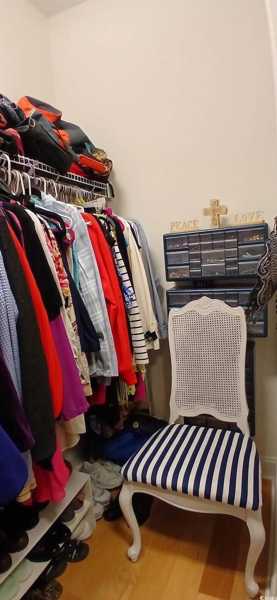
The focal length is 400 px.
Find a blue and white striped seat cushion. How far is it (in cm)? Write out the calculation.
Pixel: (200, 464)
Edge pixels: (133, 455), (260, 474)
Size in the image = √((260 − 133)² + (474 − 455)²) = 128 px
True size ≈ 49.0 cm
Depth = focal length × true size ÷ size in the image = 400 × 49.0 ÷ 128 = 153.1 cm
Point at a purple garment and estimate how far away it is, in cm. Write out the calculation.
Pixel: (68, 374)
Edge pixels: (57, 317), (77, 416)
Size in the image = √((77 − 57)² + (416 − 317)²) = 101 px
True size ≈ 33.1 cm
Depth = focal length × true size ÷ size in the image = 400 × 33.1 ÷ 101 = 131.1 cm
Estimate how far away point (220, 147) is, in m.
1.989
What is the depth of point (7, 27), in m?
1.977
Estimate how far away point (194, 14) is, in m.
1.941
